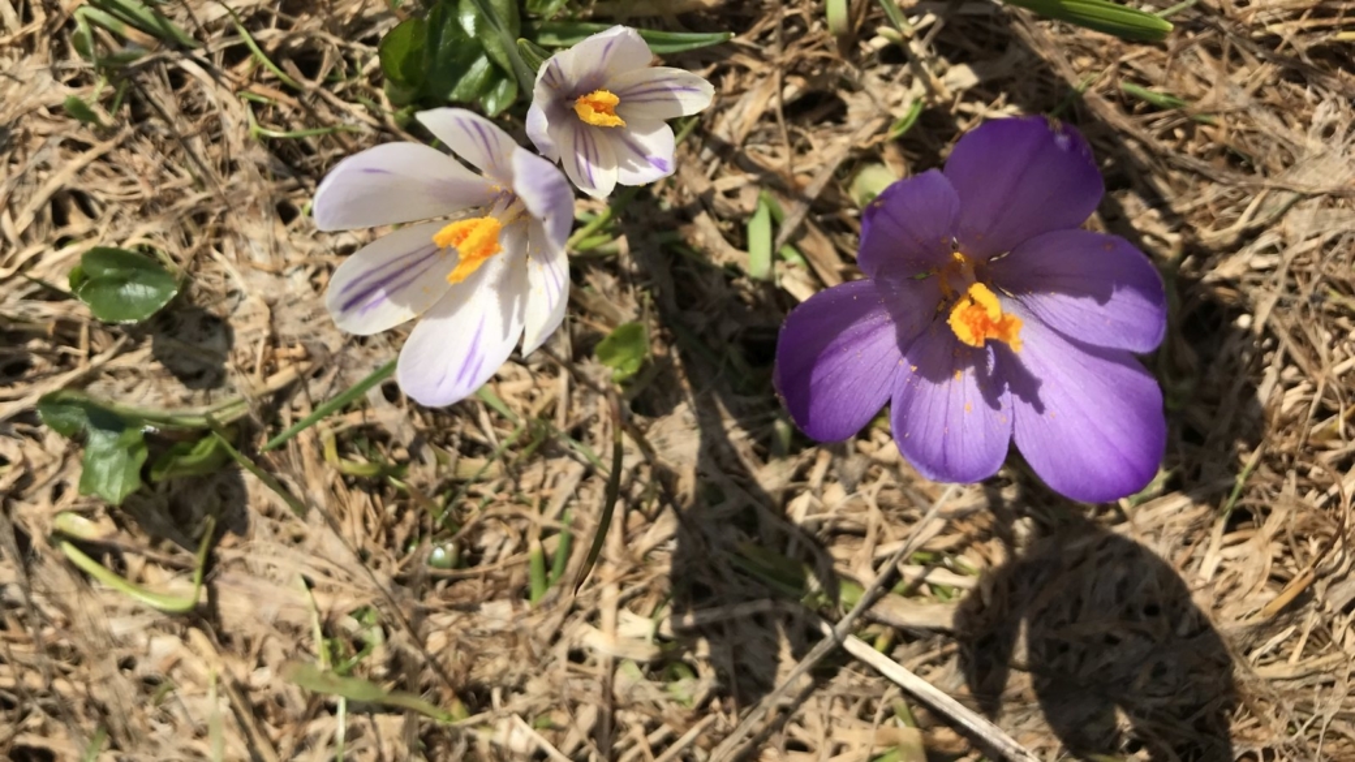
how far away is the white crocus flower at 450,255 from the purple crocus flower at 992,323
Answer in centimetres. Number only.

8.3

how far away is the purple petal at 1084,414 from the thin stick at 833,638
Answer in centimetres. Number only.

6.5

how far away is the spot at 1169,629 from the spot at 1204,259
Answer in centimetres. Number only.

6.8

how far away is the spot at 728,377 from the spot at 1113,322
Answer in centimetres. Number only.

7.2

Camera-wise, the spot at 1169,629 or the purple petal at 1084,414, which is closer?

purple petal at 1084,414

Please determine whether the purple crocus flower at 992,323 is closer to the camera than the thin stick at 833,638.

Yes

